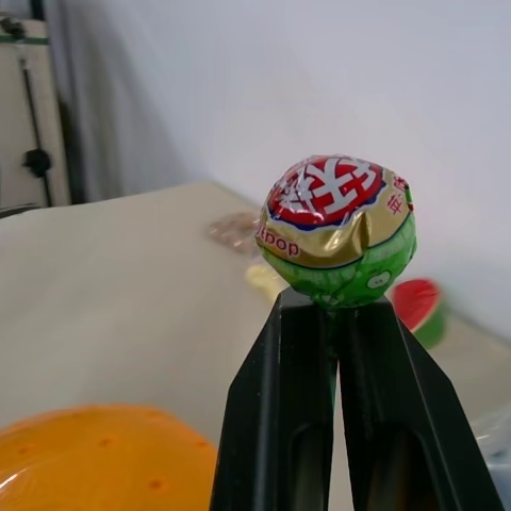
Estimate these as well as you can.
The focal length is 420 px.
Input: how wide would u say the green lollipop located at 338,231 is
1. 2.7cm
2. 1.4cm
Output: 1
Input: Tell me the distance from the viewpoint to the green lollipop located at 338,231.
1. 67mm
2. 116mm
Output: 1
